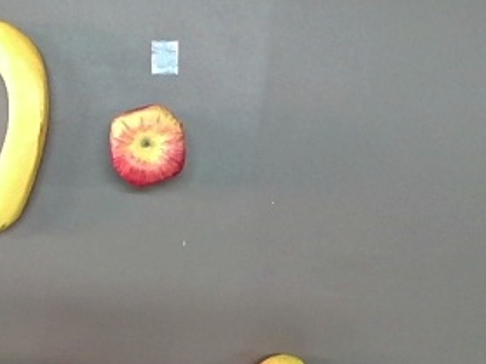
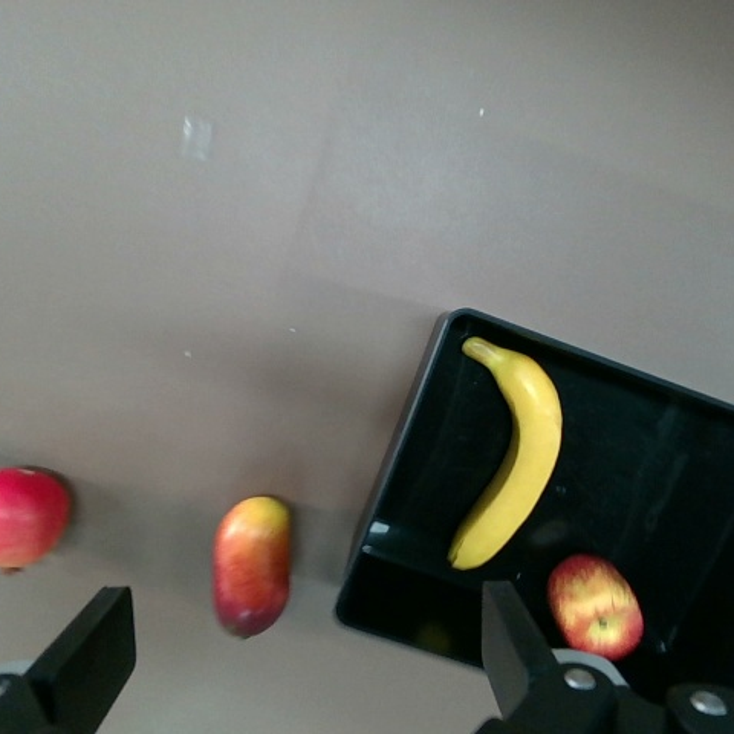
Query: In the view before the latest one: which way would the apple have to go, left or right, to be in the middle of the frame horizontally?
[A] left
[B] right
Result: B
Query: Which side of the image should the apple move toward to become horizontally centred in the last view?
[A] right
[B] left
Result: B
